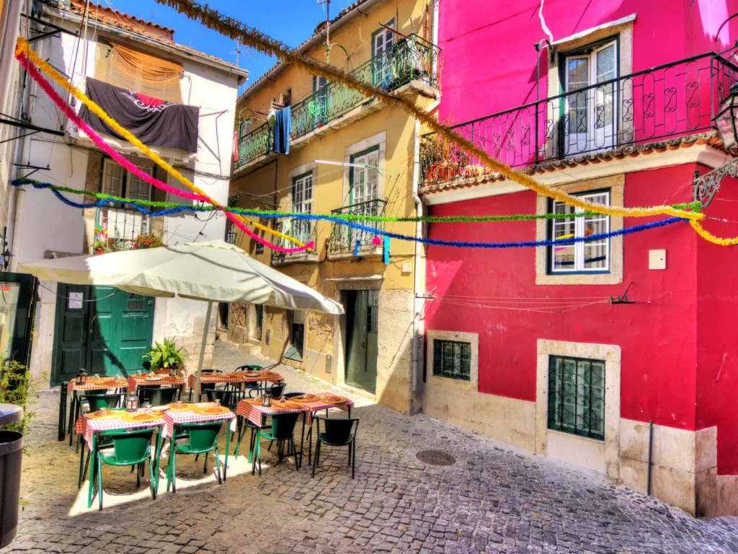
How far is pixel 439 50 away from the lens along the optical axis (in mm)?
9742

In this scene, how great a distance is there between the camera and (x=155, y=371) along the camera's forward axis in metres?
8.40

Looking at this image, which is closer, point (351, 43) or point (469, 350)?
point (469, 350)

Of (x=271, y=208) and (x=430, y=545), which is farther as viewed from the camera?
(x=271, y=208)

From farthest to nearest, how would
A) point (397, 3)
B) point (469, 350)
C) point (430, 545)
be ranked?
point (397, 3) → point (469, 350) → point (430, 545)

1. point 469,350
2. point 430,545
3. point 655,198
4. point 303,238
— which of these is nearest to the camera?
point 430,545

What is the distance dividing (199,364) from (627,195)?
6569mm

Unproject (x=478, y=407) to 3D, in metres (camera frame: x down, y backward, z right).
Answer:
(2.33, -8.24, 1.95)

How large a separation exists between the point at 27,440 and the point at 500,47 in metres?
9.99

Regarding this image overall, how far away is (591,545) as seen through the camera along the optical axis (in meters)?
4.68

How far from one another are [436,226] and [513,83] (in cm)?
296

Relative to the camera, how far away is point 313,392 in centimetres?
1084

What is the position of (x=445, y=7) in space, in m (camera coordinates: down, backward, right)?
(-5.61, -9.66, 1.60)

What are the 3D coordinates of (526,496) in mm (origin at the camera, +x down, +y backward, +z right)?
(2731, -5770, 1960)

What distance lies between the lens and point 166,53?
11445mm

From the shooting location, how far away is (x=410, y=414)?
30.1 feet

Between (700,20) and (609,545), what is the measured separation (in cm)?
711

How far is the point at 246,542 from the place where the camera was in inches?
168

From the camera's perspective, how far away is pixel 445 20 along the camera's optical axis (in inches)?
382

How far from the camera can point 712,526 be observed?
5.52 metres

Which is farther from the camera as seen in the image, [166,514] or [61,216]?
[61,216]

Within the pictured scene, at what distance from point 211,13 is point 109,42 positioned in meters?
9.73

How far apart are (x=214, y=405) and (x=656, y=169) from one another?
664 centimetres
